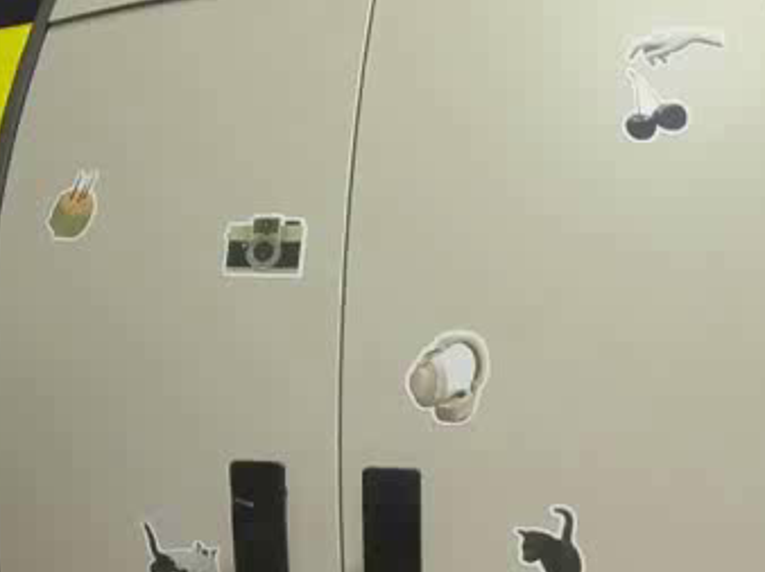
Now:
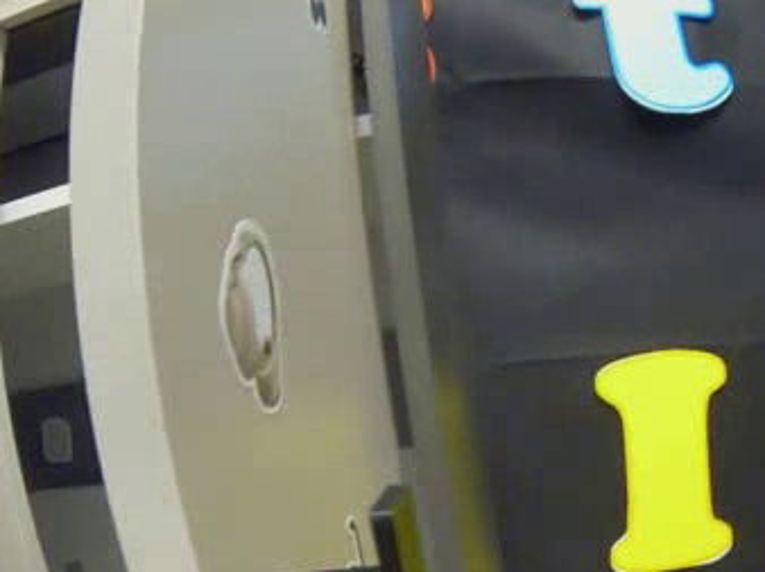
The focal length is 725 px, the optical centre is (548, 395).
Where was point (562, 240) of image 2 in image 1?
hidden
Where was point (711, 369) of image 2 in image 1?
out of view
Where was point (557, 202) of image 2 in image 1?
hidden
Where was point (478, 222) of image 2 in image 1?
hidden
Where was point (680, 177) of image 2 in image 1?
out of view
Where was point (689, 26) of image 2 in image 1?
out of view
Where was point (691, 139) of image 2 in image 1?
out of view
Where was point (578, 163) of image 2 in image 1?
out of view
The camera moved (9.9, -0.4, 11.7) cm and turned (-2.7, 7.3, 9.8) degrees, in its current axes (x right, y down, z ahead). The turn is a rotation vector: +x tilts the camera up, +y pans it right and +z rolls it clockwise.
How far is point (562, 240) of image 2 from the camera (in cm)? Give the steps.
In image 1: hidden, so can't triangulate
Estimated depth ≈ 73.0 cm
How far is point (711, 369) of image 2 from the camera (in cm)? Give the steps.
In image 1: out of view, so can't triangulate
Estimated depth ≈ 75.8 cm
